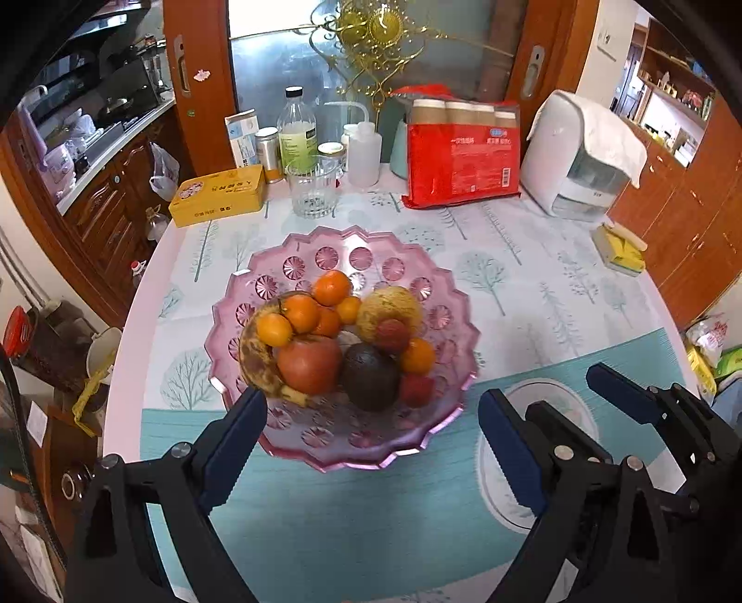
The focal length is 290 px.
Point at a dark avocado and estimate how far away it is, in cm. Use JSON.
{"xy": [371, 376], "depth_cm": 25.7}
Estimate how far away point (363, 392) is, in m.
0.253
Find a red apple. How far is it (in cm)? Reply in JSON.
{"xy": [308, 364], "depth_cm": 25.9}
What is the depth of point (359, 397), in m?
0.255
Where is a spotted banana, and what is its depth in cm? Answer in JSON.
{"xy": [252, 353], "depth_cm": 25.4}
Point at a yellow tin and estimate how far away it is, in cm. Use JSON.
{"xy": [218, 195], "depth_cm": 42.6}
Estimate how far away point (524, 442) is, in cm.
7.3
